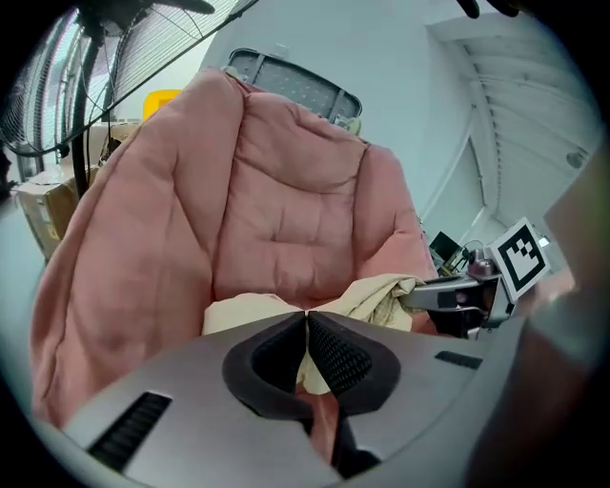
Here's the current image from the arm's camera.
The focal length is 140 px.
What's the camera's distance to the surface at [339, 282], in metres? 0.392 metres
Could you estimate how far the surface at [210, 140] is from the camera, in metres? 0.200 metres
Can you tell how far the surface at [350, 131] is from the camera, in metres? 0.505 metres
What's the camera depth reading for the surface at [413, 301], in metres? 0.156 metres
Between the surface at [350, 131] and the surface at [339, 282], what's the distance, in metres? 0.600 metres
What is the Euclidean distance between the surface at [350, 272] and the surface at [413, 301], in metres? 0.247 metres
